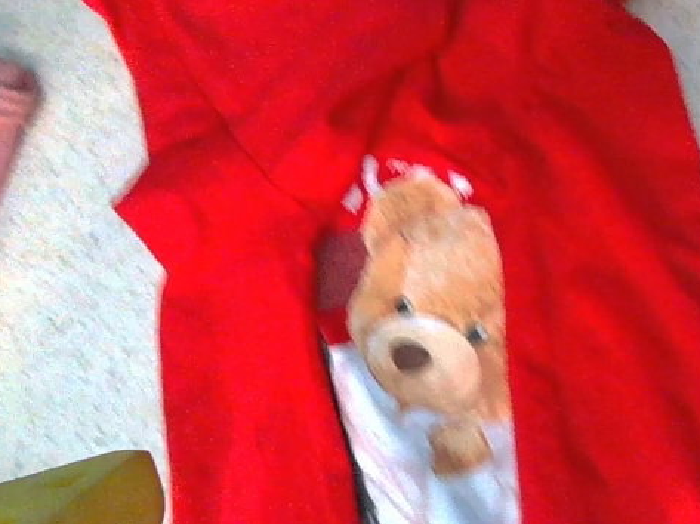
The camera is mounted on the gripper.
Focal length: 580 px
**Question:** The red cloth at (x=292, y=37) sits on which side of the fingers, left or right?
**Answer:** left

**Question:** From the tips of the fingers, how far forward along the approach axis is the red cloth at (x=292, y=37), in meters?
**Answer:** 0.262

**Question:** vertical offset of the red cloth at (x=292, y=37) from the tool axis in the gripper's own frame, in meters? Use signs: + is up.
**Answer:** 0.045

